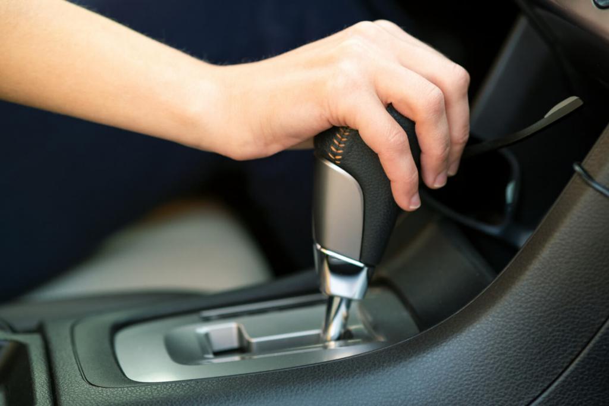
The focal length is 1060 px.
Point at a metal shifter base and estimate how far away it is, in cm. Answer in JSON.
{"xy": [256, 337], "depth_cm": 65.6}
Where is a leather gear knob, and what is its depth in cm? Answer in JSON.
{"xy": [370, 187], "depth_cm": 56.4}
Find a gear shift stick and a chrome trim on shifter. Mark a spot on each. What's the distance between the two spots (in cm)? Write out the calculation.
Gear shift stick: pixel (349, 216), depth ≈ 57.6 cm
Chrome trim on shifter: pixel (337, 209), depth ≈ 57.7 cm
Offset in the image plane ≈ 0.8 cm
Depth offset = 57.7 − 57.6 = 0.1 cm
Total distance = √(offset in the image plane² + depth offset²) = √(0.8² + 0.1²) = 0.8 cm
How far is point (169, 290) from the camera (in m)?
0.781
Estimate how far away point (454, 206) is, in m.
0.713
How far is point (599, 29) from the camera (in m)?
0.524
